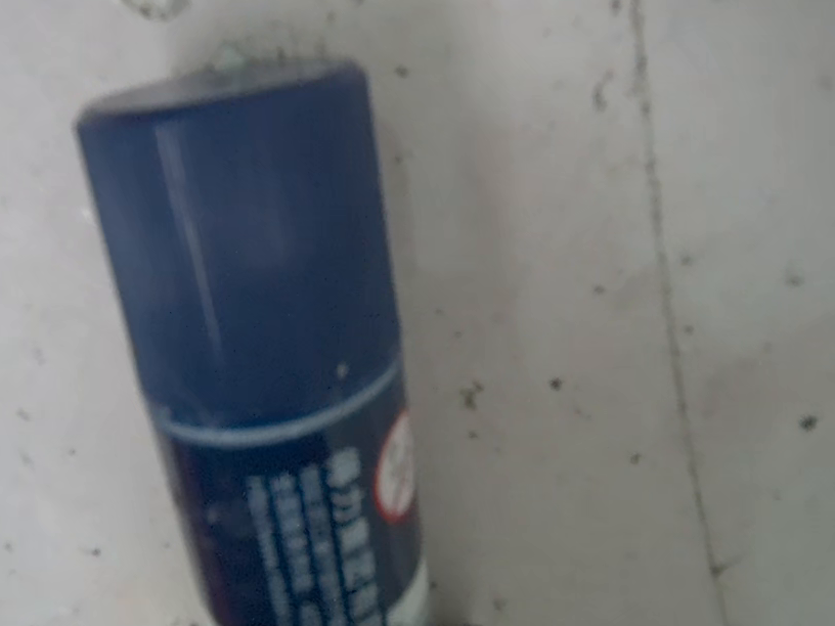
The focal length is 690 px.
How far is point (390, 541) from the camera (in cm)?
6.8
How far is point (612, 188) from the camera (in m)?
0.07
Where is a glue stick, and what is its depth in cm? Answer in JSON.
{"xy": [266, 374], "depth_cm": 5.7}
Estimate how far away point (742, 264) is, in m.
0.08
